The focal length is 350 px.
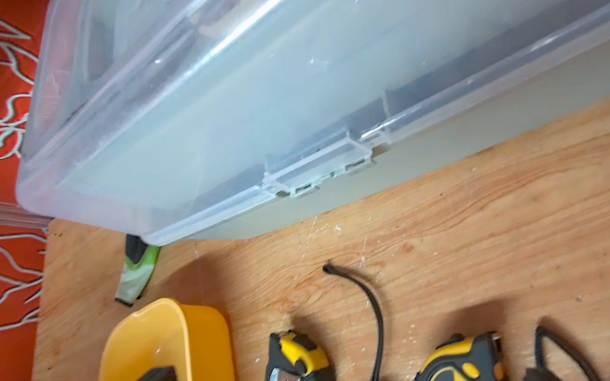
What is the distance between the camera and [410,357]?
274 mm

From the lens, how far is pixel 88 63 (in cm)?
23.2

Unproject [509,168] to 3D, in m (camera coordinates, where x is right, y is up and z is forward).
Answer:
(0.158, 0.016, 0.250)

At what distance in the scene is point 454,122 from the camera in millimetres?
199

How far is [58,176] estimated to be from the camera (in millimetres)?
242

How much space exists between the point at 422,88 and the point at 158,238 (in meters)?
0.263

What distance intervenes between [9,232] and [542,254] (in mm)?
1059

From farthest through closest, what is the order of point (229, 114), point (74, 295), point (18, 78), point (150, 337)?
point (74, 295)
point (18, 78)
point (150, 337)
point (229, 114)

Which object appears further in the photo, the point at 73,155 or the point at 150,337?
the point at 150,337

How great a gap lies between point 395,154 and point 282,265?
206 millimetres

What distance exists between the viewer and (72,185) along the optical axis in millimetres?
250

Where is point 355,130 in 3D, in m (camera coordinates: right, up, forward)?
(0.031, 0.034, 0.207)

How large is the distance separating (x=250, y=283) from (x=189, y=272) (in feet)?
0.408

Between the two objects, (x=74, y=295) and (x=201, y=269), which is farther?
(x=74, y=295)

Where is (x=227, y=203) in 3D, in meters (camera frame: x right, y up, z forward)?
(-0.054, -0.009, 0.270)

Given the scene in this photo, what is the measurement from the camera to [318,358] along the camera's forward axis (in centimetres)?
31.4

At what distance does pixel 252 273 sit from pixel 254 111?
260 mm

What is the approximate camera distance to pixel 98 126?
0.206m

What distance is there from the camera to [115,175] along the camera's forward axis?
0.241 m

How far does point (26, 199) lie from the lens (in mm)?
269

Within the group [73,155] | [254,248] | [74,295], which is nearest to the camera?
[73,155]

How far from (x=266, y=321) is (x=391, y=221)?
0.582 feet
